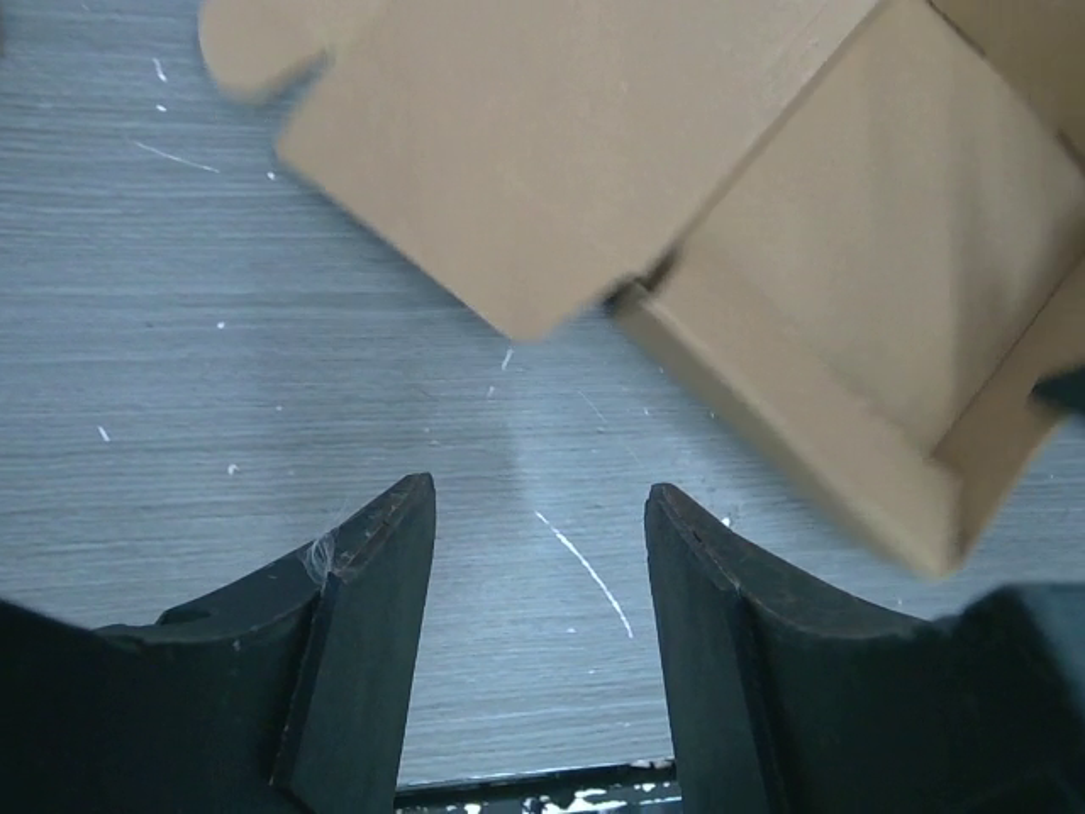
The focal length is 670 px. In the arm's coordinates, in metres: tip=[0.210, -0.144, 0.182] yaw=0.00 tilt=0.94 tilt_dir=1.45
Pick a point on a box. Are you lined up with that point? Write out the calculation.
Box: at (831, 219)
Spot straight below the gripper: (475, 463)
Error right in the picture ≈ 0.184 m
Error up in the picture ≈ 0.130 m
Picture right, in the arm's axes = (cos(yaw), sin(yaw)) = (cos(0.00), sin(0.00)) = (1.000, 0.000)
Picture up, in the arm's axes = (-sin(yaw), cos(yaw)) = (0.000, 1.000)
Move = error right × picture right + error up × picture up = 0.184 × (1.000, 0.000) + 0.130 × (0.000, 1.000) = (0.184, 0.130) m
Goal = tip + move = (0.210, -0.144) + (0.184, 0.130) = (0.394, -0.014) m
Length of the move = √(0.184² + 0.130²) = 0.225 m
Lined up (within 0.02 m)? 0.225 ≥ 0.02, so no
